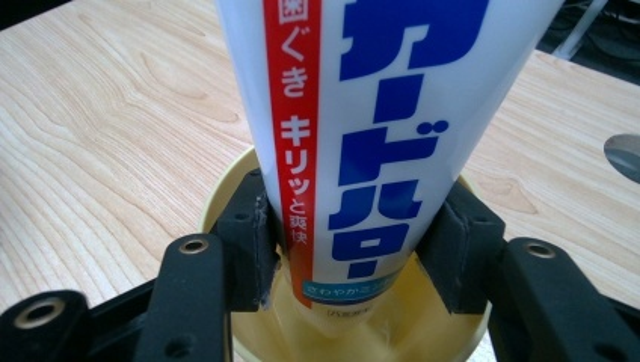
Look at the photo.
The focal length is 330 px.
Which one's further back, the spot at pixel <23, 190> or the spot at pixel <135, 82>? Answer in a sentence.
Between the spot at pixel <23, 190> and the spot at pixel <135, 82>, the one lying at greater depth is the spot at pixel <135, 82>.
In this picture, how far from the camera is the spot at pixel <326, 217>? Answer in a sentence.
The spot at pixel <326, 217> sits 63 millimeters from the camera.
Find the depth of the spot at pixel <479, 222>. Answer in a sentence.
The range from the camera to the spot at pixel <479, 222> is 72 millimeters.
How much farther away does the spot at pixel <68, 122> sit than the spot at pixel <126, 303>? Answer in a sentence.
With the spot at pixel <126, 303> set to zero depth, the spot at pixel <68, 122> sits at 201 millimeters.
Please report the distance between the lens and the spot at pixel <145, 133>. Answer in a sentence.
The spot at pixel <145, 133> has a depth from the camera of 256 millimeters.
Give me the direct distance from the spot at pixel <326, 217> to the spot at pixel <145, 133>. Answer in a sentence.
The spot at pixel <326, 217> and the spot at pixel <145, 133> sit about 241 millimeters from each other.
